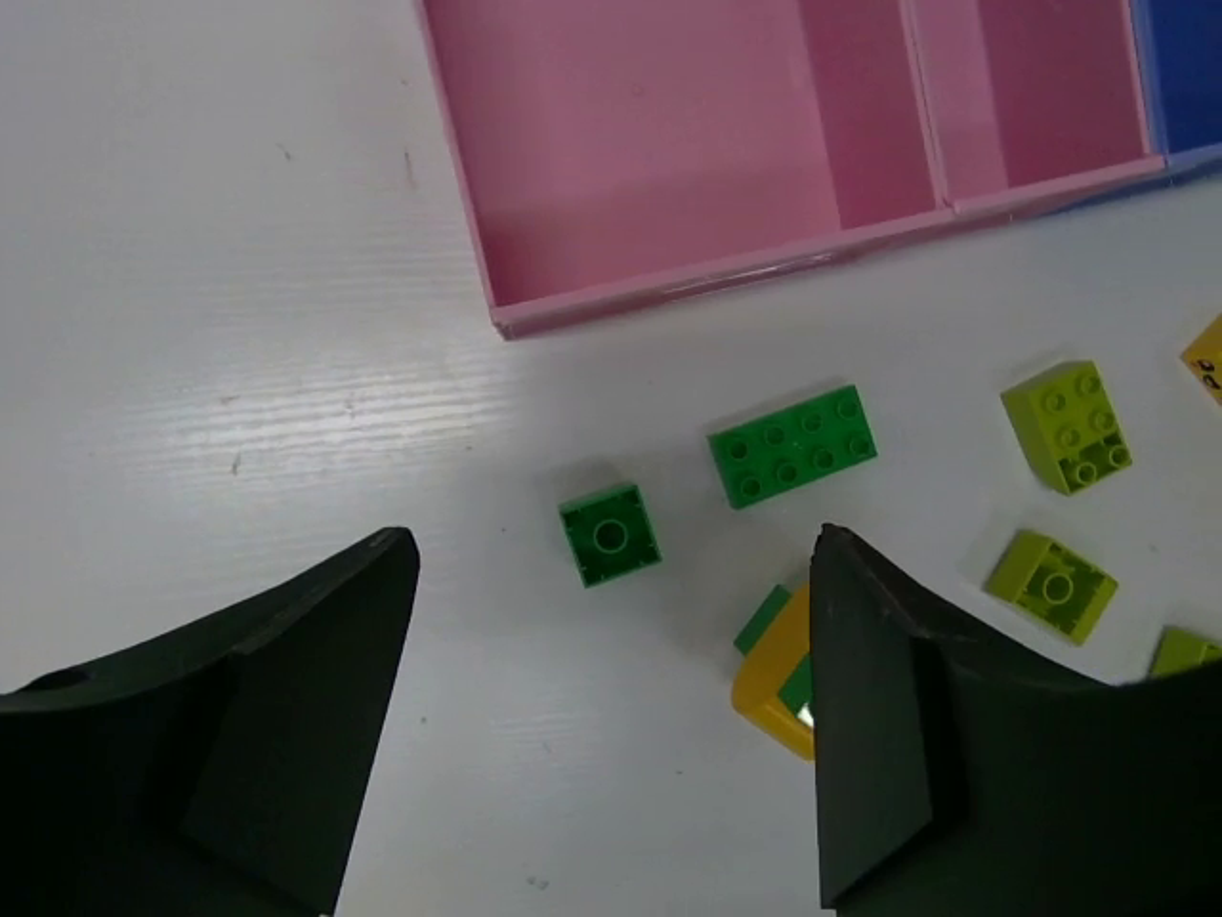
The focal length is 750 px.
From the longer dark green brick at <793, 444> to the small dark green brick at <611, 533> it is 8.2 cm.
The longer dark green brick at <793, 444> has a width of 3.2 cm.
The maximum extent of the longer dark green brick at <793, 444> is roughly 6.4 cm.
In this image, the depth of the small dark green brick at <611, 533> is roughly 28.9 cm.
